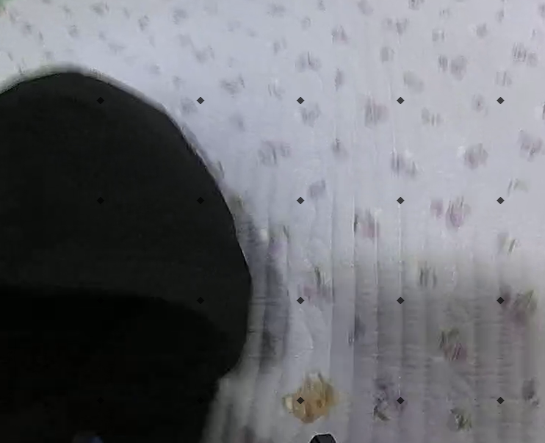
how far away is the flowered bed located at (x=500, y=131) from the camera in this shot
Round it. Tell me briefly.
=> Somewhere near 22 centimeters.
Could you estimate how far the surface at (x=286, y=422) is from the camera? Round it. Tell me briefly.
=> Close to 17 centimeters.
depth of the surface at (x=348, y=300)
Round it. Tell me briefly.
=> I'd say 19 centimeters.
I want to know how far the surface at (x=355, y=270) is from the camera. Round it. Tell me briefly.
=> The depth is 20 centimeters.
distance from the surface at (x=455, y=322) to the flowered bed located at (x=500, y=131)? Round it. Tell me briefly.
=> Somewhere around 11 centimeters.
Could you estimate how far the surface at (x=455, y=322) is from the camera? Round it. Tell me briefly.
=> 18 centimeters.
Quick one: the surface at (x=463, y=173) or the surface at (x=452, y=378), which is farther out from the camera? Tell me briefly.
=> the surface at (x=463, y=173)
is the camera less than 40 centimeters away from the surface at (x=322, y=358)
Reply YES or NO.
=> YES.
